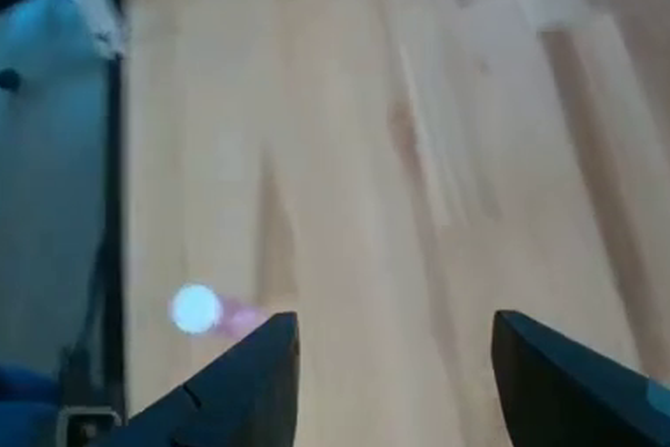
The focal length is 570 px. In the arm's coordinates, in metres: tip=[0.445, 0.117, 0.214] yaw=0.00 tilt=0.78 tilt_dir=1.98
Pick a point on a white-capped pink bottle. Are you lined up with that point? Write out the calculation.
White-capped pink bottle: at (208, 312)
Where the gripper would land if lowered vertically: (522, 400)
Offset right in the image ≈ -0.153 m
Offset up in the image ≈ 0.046 m
Image right, in the arm's axes = (cos(yaw), sin(yaw)) = (cos(0.00), sin(0.00)) = (1.000, 0.000)
Image up, in the arm's axes = (-sin(yaw), cos(yaw)) = (0.000, 1.000)
Move = offset right × image right + offset up × image up = -0.153 × (1.000, 0.000) + 0.046 × (0.000, 1.000) = (-0.153, 0.046) m
Target = tip + move = (0.445, 0.117) + (-0.153, 0.046) = (0.292, 0.163) m
Distance to move = √((-0.153)² + 0.046²) = 0.160 m
Lined up (within 0.02 m)? 0.160 ≥ 0.02, so no
